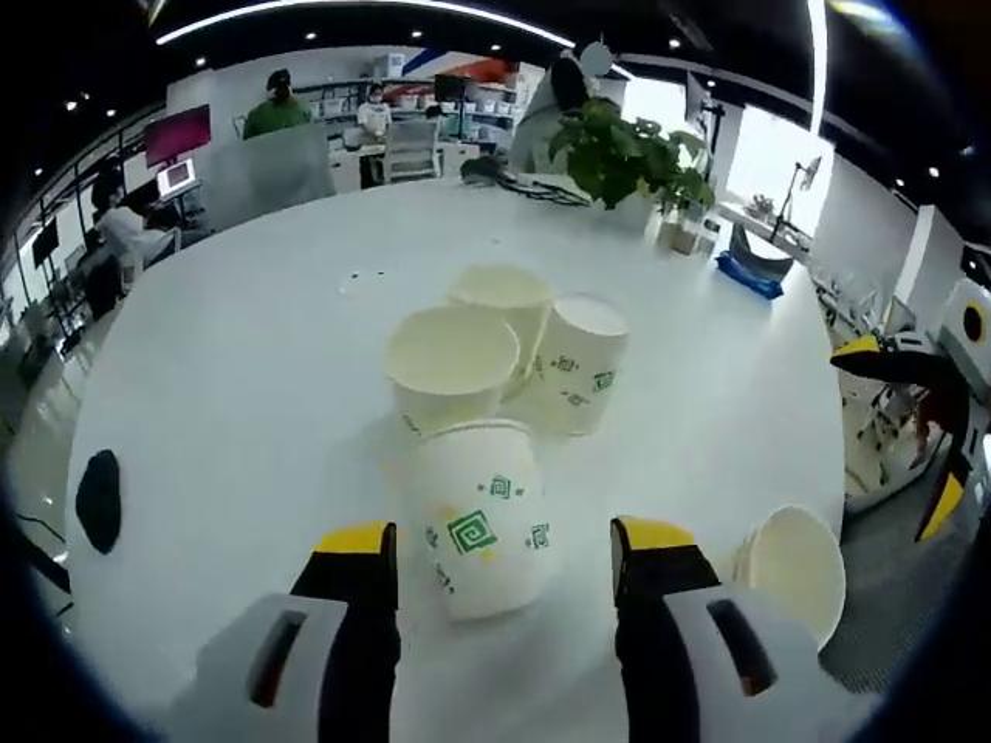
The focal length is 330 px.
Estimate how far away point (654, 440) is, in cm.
23.3
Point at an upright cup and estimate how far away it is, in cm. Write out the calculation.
Pixel: (451, 366)
Edge pixels: (392, 381), (519, 345)
Size in the image = √((519 - 392)² + (381 - 345)²) = 132 px
Physical size ≈ 6.5 cm
Depth = focal length × physical size / size in the image = 330 × 6.5 / 132 = 16.2 cm
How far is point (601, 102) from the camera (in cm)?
56.1
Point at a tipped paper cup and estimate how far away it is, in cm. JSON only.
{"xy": [483, 519], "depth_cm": 11.9}
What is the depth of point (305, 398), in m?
0.228
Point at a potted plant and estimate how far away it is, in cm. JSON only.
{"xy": [627, 155], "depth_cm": 49.3}
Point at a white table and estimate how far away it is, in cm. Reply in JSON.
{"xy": [233, 403], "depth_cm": 21.0}
